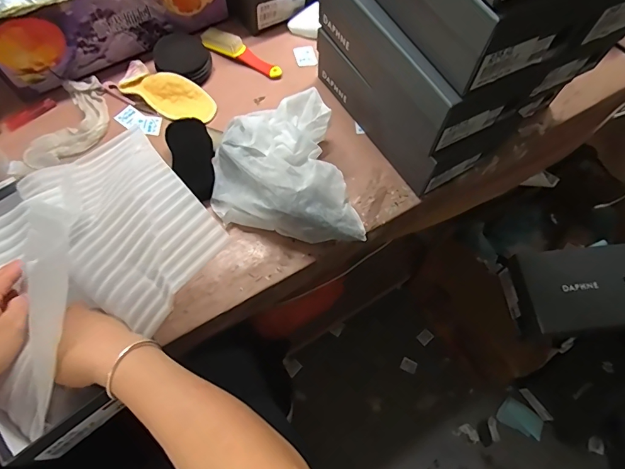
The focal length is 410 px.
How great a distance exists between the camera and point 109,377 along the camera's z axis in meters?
0.345

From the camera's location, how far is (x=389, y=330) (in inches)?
47.68

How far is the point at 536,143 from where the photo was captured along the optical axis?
2.296 ft

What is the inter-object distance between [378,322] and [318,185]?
0.785m

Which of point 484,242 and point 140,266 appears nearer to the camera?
point 140,266

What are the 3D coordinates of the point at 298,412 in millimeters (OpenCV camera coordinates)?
(-41, 509, 1150)

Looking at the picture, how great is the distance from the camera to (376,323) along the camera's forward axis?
1220 millimetres

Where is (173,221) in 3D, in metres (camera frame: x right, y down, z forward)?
(-0.145, -0.013, 0.428)

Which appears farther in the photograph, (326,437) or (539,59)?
(326,437)

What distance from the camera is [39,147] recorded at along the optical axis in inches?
24.82

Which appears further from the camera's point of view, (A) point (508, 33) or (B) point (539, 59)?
(B) point (539, 59)

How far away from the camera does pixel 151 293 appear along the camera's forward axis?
421 mm

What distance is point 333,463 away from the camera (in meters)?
1.086

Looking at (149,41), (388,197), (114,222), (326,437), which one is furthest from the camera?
(326,437)

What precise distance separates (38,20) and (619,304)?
1.068 metres

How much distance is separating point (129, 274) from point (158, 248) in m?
0.046

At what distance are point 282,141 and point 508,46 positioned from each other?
289 mm

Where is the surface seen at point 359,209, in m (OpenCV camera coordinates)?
(0.071, -0.037, 0.612)

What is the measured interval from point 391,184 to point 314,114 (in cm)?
15.9

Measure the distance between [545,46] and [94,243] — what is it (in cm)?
54.4

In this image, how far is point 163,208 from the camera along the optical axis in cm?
43.8

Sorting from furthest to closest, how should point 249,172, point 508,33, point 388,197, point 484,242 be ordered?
point 484,242, point 388,197, point 249,172, point 508,33

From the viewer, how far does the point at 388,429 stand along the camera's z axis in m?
1.113
